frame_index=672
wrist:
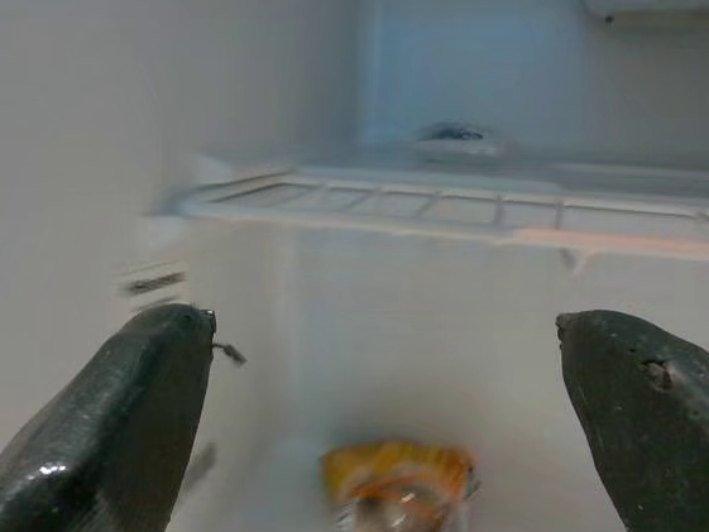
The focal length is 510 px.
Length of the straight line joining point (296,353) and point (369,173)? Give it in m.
About 0.126 m

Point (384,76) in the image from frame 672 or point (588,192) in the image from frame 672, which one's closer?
Point (588,192) in the image from frame 672

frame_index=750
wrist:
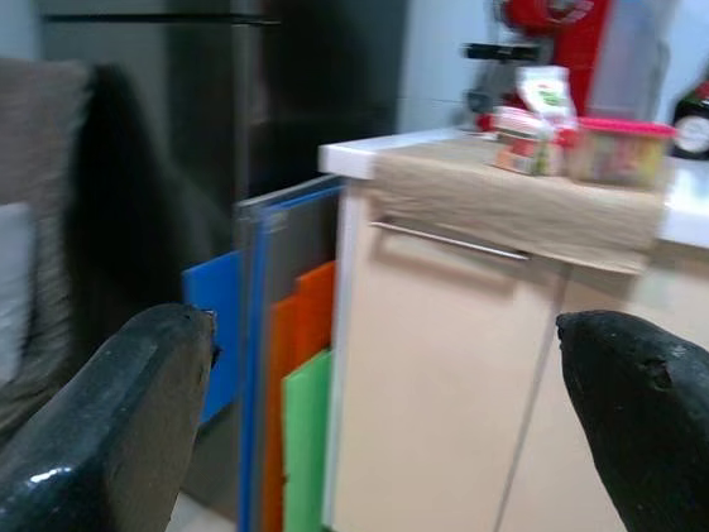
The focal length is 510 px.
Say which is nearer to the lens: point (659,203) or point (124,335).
Point (124,335)

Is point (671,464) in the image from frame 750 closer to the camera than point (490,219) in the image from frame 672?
Yes

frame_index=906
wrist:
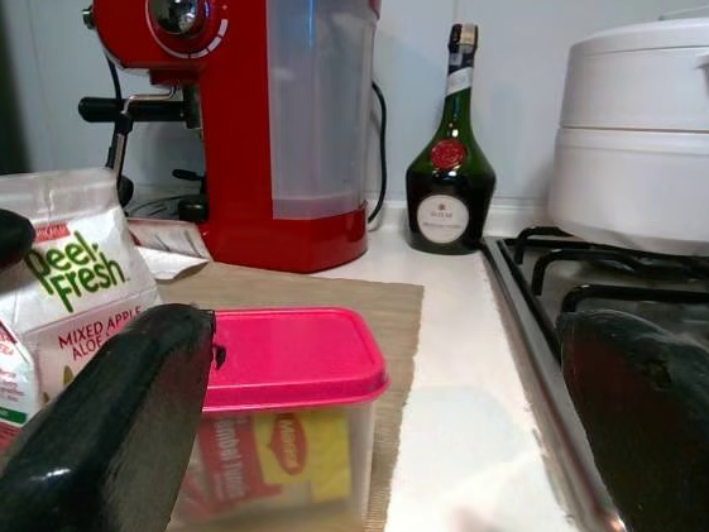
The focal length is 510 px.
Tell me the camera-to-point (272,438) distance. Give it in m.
About 0.157 m

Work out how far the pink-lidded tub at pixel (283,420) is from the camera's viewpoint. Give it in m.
About 0.155 m

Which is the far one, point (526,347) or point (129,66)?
Point (129,66)

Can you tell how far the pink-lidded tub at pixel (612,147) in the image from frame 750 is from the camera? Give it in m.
About 0.538 m

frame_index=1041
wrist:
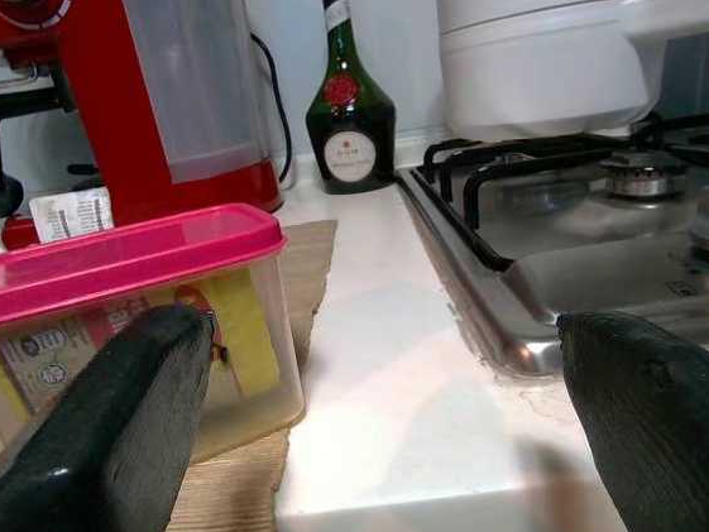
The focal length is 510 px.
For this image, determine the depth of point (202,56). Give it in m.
About 0.447 m

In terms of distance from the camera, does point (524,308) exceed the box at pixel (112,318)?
Yes

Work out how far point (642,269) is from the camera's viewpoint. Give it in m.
About 0.210 m

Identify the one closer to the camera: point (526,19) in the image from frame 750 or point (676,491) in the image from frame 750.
Point (676,491) in the image from frame 750

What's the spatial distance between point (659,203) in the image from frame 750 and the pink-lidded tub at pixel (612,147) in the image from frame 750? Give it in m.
About 0.075 m

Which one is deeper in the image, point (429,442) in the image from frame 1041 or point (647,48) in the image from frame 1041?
Point (647,48) in the image from frame 1041

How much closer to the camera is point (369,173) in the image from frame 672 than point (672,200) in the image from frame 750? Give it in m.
0.233 m

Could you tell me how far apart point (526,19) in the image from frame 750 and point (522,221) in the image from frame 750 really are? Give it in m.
About 0.448 m

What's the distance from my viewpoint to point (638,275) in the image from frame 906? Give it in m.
About 0.440 m

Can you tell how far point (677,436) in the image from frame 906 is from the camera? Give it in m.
About 0.067 m

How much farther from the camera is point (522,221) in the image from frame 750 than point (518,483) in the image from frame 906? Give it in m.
0.372 m

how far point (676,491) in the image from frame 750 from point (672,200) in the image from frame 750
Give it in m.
About 0.563 m

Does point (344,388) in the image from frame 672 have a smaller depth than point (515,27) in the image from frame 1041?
Yes

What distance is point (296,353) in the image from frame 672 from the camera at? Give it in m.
About 0.338 m

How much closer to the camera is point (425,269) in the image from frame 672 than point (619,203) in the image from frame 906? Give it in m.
0.110 m

